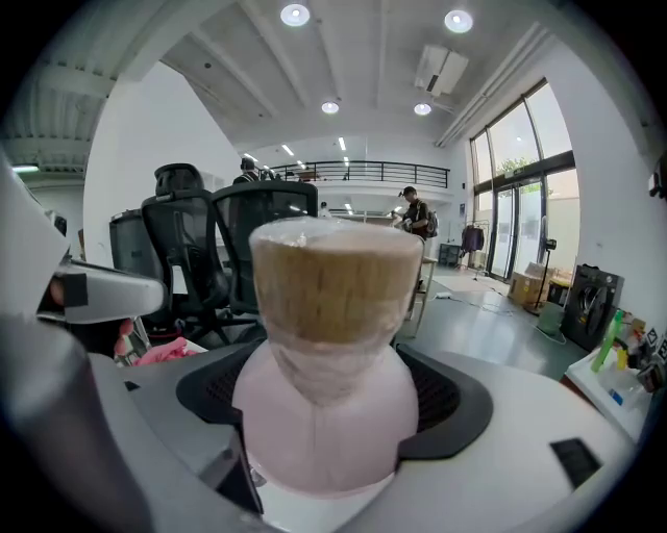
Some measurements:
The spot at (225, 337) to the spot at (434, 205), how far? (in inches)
244.8 inches
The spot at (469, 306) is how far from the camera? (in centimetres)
161.4 centimetres
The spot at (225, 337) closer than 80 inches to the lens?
Yes
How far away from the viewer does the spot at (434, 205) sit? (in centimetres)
464.8 centimetres
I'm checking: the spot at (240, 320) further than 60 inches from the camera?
No
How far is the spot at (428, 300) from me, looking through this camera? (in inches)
72.4 inches
